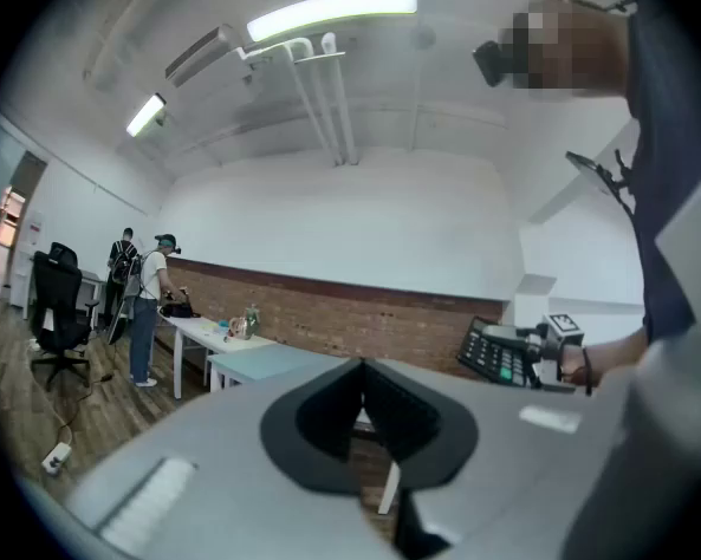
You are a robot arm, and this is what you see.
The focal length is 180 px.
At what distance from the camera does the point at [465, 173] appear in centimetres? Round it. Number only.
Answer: 151
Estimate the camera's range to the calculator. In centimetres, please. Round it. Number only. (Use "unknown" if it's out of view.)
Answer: 24
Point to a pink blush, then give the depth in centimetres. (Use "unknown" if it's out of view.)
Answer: unknown
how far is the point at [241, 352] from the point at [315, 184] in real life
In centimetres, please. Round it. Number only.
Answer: 169
